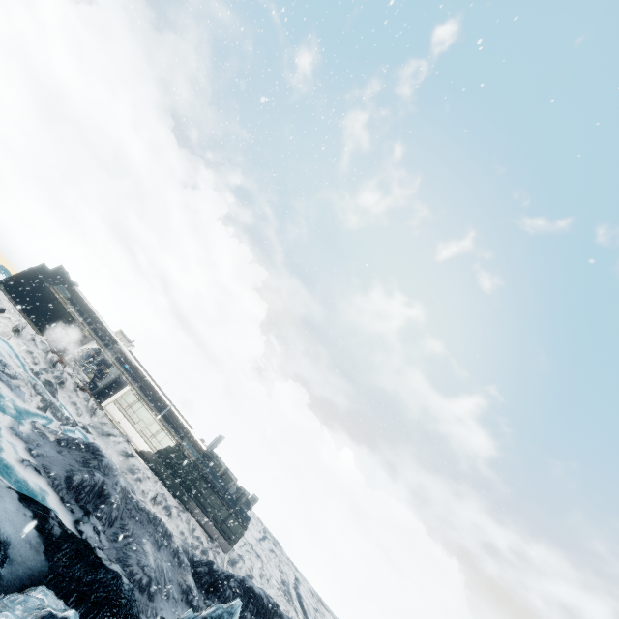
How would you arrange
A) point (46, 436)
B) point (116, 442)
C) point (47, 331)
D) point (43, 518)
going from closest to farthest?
point (43, 518) < point (46, 436) < point (116, 442) < point (47, 331)

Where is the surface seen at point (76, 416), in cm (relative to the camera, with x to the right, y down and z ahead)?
(-1738, 799, 2312)

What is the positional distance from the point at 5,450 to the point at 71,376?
17.6 meters

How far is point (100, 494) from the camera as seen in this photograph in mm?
13641

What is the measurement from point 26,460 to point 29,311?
21778mm

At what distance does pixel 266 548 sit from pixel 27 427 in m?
45.1

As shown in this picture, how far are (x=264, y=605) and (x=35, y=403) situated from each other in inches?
725

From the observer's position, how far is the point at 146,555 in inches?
529

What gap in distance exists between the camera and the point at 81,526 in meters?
11.9

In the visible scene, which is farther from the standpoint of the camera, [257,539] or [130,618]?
[257,539]

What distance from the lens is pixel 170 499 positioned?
90.6 feet

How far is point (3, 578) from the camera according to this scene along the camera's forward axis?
6734mm

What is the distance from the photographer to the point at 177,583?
15219 millimetres

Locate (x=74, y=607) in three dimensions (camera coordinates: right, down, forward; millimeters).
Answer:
(-5728, 7287, 7559)

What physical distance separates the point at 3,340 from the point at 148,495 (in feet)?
49.3

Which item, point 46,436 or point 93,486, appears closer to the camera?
point 93,486

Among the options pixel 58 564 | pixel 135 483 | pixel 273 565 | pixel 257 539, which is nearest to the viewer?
pixel 58 564

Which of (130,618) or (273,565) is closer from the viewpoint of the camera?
(130,618)

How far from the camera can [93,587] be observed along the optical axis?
27.1ft

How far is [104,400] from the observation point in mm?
28484

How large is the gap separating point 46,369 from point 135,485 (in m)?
11.0

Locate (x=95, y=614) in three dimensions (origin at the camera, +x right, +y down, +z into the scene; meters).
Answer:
(-5.36, 7.64, 7.75)

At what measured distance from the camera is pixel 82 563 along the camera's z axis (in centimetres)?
862
